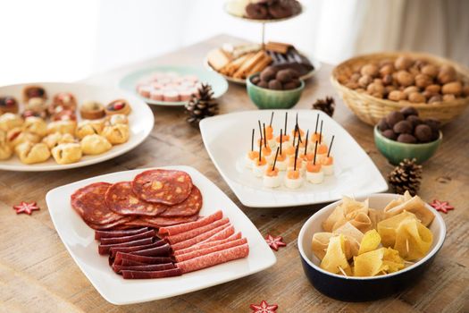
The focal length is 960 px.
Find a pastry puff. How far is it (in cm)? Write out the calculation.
Position in the image: (32, 152)
Endpoints: (15, 150), (50, 154)
Size in the image = √((50 - 15)² + (154 - 150)²) = 35 px
Real size ≈ 5.4 cm
Distance = focal length × real size / size in the image = 960 × 5.4 / 35 = 148.1 cm
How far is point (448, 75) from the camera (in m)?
1.68
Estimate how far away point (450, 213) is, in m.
1.42
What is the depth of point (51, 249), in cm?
130.8
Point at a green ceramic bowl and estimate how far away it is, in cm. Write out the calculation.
Position in the image: (405, 148)
Endpoints: (376, 146), (435, 151)
Size in the image = √((435 - 376)² + (151 - 146)²) = 59 px
Real size ≈ 9.2 cm
Distance = focal length × real size / size in the image = 960 × 9.2 / 59 = 149.7 cm
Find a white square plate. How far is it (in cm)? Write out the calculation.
Position in the image: (153, 286)
Endpoints: (60, 236), (274, 256)
Size in the image = √((274 - 60)² + (256 - 236)²) = 215 px
Real size ≈ 27.9 cm
Distance = focal length × real size / size in the image = 960 × 27.9 / 215 = 124.6 cm
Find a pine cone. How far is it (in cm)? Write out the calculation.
Position in the image: (201, 105)
Endpoints: (191, 124), (211, 86)
Size in the image = √((211 - 191)² + (124 - 86)²) = 43 px
Real size ≈ 7.4 cm
Distance = focal length × real size / size in the image = 960 × 7.4 / 43 = 165.2 cm
